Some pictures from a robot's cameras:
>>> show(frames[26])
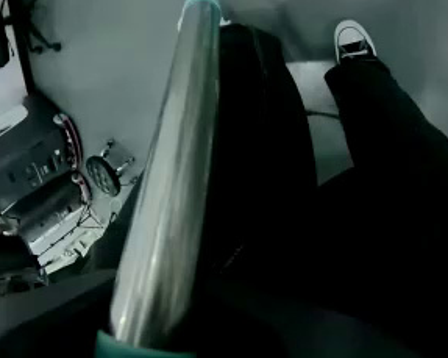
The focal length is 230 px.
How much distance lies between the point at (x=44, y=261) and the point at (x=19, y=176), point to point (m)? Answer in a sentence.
The straight-line distance between the point at (x=44, y=261) and the point at (x=19, y=176) is 1.3 meters.

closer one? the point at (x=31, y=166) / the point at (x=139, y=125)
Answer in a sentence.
In this photo, of the point at (x=31, y=166) and the point at (x=139, y=125), the one closer to the camera is the point at (x=139, y=125).

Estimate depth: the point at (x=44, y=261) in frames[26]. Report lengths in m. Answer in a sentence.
The depth at the point at (x=44, y=261) in frames[26] is 2.1 meters.

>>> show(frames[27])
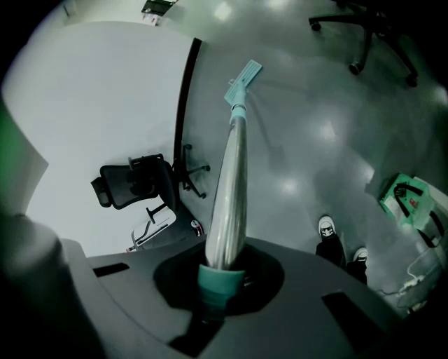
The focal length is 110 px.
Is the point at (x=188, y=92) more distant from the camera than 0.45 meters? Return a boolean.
true

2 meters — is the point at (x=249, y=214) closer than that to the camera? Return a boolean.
true

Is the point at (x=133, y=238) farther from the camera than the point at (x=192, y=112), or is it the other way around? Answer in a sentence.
Between the point at (x=133, y=238) and the point at (x=192, y=112), the one lying at greater depth is the point at (x=133, y=238).

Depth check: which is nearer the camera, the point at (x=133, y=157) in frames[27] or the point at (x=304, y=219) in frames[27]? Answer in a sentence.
Comparing how far the point at (x=133, y=157) in frames[27] and the point at (x=304, y=219) in frames[27] are from the camera, the nearer is the point at (x=304, y=219) in frames[27].

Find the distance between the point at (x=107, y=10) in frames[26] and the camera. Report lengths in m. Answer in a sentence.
In camera coordinates, the point at (x=107, y=10) in frames[26] has a depth of 0.9 meters.

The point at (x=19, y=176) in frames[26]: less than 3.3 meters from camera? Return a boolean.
true

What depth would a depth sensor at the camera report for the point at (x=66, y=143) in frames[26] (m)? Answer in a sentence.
Looking through the camera, the point at (x=66, y=143) in frames[26] is about 1.7 meters away.

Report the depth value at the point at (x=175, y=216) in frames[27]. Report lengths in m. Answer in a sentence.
The depth at the point at (x=175, y=216) in frames[27] is 1.6 meters.

